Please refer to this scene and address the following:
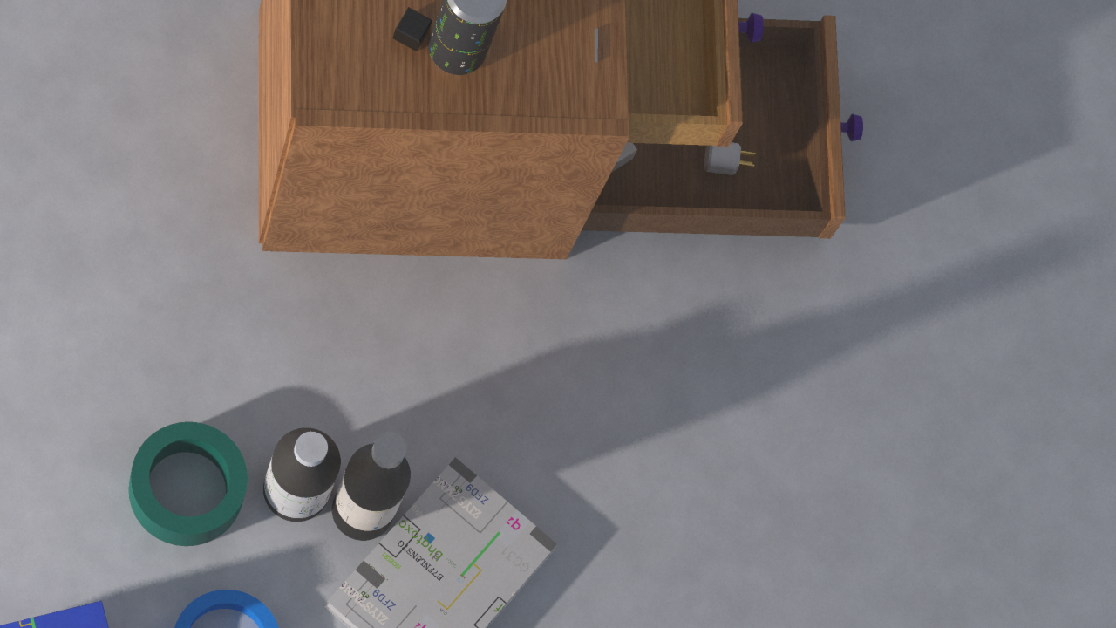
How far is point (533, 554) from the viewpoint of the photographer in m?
3.54

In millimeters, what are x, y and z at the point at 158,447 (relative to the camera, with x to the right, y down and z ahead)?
(-379, 127, 3487)

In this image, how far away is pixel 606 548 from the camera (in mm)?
3578

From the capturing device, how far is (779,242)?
12.145ft

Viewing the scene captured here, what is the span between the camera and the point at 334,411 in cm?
357.6

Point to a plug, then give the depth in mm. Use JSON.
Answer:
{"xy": [725, 159], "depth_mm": 3667}

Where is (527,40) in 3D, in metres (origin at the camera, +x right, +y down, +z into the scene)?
(-0.027, -0.248, 3.335)

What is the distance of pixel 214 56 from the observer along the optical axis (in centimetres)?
366.5

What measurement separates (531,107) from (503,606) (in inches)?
20.03

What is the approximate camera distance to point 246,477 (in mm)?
3492

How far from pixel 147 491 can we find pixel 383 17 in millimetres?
515

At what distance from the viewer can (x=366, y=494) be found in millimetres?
3402

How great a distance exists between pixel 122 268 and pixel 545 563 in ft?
1.65

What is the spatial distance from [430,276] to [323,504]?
268 mm

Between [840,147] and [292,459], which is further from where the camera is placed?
[840,147]

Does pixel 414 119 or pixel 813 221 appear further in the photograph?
pixel 813 221

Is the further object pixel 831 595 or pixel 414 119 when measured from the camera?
pixel 831 595

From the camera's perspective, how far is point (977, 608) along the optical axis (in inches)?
142.52
